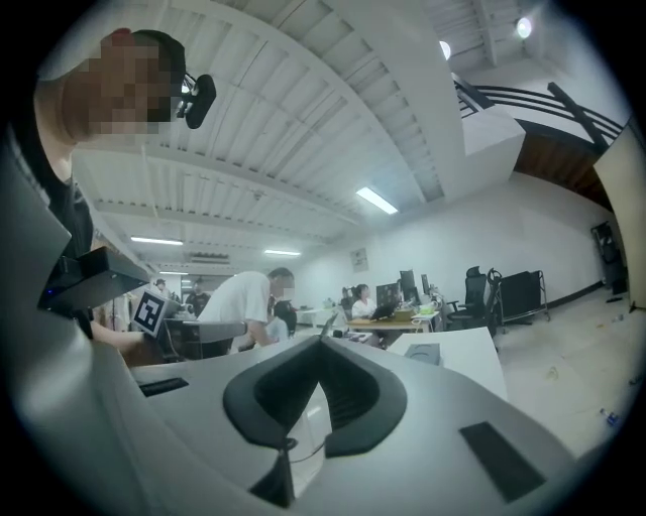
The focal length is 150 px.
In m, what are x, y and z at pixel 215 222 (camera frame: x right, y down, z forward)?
(-2.457, -0.825, 3.049)

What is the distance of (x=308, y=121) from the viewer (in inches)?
58.54

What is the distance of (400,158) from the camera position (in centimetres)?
192.8

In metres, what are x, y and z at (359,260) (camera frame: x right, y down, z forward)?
(1.095, 0.079, 4.315)

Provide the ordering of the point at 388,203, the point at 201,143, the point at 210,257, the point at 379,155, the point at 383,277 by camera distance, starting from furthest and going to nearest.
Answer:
1. the point at 210,257
2. the point at 383,277
3. the point at 388,203
4. the point at 379,155
5. the point at 201,143

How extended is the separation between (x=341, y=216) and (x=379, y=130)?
216.7 centimetres

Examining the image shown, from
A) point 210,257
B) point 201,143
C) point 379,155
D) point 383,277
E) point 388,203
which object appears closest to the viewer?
point 201,143

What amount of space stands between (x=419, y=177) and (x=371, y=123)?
75.18 inches

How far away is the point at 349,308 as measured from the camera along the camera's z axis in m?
2.66

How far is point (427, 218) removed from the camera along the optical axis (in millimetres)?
3233

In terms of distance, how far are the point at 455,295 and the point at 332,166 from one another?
3.62 m

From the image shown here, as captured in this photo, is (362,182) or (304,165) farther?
(362,182)

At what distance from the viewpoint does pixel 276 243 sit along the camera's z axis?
17.087ft

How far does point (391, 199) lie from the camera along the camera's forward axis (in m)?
3.39

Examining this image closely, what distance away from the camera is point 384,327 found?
162.0cm

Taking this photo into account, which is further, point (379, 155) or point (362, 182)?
point (362, 182)

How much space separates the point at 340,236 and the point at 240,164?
3.53 metres

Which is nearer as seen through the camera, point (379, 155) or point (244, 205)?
point (379, 155)

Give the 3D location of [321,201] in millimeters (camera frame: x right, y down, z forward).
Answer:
(-10, -1209, 3111)

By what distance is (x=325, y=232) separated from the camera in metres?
4.94

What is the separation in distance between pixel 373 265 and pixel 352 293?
1590mm

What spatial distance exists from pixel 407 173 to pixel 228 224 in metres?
3.92

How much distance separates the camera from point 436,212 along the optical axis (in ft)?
10.14
